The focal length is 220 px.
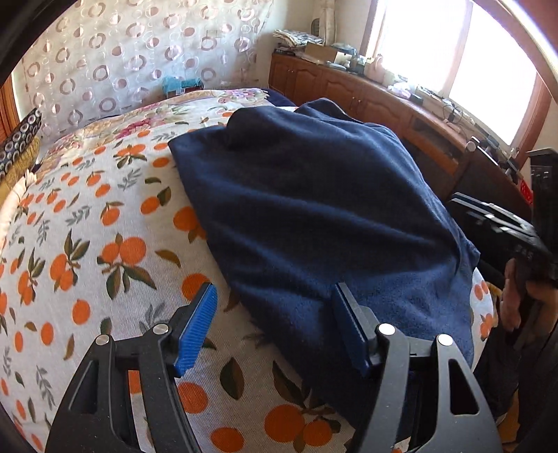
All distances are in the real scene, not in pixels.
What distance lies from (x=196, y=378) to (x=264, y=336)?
0.150 feet

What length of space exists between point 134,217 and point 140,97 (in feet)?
6.24

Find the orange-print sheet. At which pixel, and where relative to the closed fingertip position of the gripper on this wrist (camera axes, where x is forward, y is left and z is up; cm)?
[87,227], offset (0.5, 16.1, 4.3)

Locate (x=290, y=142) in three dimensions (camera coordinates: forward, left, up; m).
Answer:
(0.157, -0.013, 0.073)

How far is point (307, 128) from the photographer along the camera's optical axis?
0.532 ft

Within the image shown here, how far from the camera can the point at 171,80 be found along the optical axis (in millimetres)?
1296

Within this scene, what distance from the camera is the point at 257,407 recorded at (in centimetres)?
8.6

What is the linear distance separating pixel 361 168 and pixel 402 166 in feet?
0.14

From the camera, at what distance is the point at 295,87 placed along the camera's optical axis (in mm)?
1503

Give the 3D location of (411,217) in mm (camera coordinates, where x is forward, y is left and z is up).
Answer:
(134, -99, 14)

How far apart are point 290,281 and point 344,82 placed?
1546 mm

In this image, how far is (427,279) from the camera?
0.378 feet

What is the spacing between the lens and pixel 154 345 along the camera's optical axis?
0.06 m

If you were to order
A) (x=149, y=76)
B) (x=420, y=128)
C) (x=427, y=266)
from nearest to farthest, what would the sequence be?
(x=427, y=266) < (x=420, y=128) < (x=149, y=76)

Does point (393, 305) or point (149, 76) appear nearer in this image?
point (393, 305)

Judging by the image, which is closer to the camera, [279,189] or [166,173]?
[279,189]

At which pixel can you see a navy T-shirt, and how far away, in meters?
[314,209], 0.134 meters

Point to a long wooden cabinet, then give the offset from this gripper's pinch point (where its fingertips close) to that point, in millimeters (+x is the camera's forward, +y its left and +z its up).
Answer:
[366, 98], offset (934, -579, 903)

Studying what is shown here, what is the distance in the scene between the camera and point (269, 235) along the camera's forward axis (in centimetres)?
13.2

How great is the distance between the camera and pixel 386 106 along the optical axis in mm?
985
